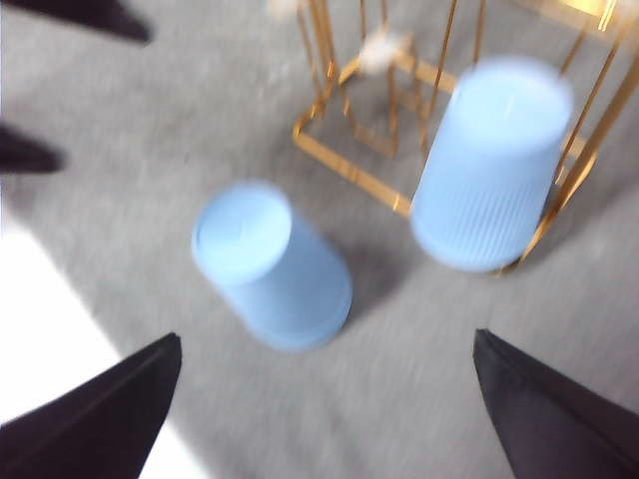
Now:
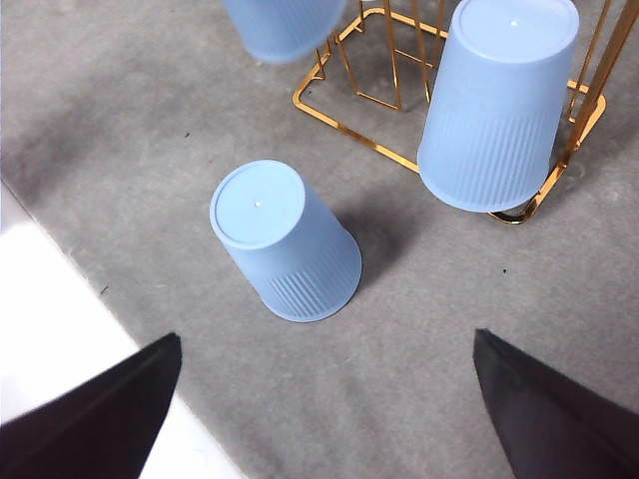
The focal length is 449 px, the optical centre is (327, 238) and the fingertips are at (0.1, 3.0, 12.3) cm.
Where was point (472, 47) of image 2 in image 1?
[469, 126]
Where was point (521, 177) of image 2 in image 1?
[510, 238]
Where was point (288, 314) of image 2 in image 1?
[276, 345]
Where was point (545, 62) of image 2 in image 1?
[537, 146]
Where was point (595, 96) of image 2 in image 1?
[588, 155]
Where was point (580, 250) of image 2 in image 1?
[563, 301]
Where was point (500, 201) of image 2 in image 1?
[489, 257]
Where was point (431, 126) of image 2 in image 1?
[426, 185]
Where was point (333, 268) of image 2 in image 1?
[322, 301]
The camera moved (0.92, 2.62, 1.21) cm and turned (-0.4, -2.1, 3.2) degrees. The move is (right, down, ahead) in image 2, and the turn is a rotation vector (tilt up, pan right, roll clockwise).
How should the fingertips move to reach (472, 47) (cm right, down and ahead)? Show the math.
Same point in image 1: (469, 126)
Lens distortion: small
Without the rotation = (469, 126) rotated by (0.4, 2.1, -3.2) degrees = (481, 113)
Shift in y = 113 - 47 = 66 px
Pixels from centre = 113 - 238 = -125 px
Depth = (focal length · move down - pixels from centre · move ahead) / shift = (449 · 2.62 - (-125) · 1.21) / 66 = (1176.38 - (-151.25)) / 66 = 1327.63 / 66 = 20.1 cm
Right of the camera = (x - centre x) · depth / focal length = (472 - 327) · 20.1 / 449 = 6.5 cm
Down from the camera = (y - centre y) · depth / focal length = (47 - 238) · 20.1 / 449 = -8.6 cm
From the fingertips = (right, down, depth) - fingertips = (6.5, -8.6, 20.1) - (0.1, 3.0, 12.3) = (6.4, -11.6, 7.8) cm
Between the fingers? no
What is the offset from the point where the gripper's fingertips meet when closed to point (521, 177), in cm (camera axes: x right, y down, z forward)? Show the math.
Same point in image 1: (510, 238)
Lens distortion: small
Without the rotation = (510, 238) rotated by (0.4, 2.1, -3.2) degrees = (529, 224)
Shift in y = 224 - 177 = 47 px
Pixels from centre = 224 - 238 = -14 px
Depth = (focal length · move down - pixels from centre · move ahead) / shift = (449 · 2.62 - (-14) · 1.21) / 47 = (1176.38 - (-16.94)) / 47 = 1193.32 / 47 = 25.4 cm
Right of the camera = (x - centre x) · depth / focal length = (521 - 327) · 25.4 / 449 = 11.0 cm
Down from the camera = (y - centre y) · depth / focal length = (177 - 238) · 25.4 / 449 = -3.5 cm
From the fingertips = (right, down, depth) - fingertips = (11.0, -3.5, 25.4) - (0.1, 3.0, 12.3) = (10.9, -6.5, 13.1) cm
Between the fingers? no
